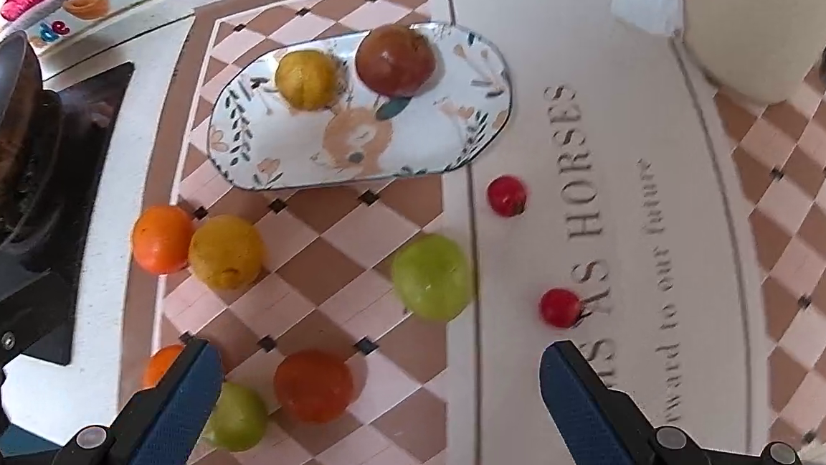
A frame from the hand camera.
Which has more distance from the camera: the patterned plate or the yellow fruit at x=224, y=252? My answer is the patterned plate.
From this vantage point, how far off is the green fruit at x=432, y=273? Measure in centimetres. The green fruit at x=432, y=273 sits about 28.8 centimeters away.
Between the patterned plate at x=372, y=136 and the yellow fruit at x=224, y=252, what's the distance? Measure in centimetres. About 15.8 centimeters, straight-line.
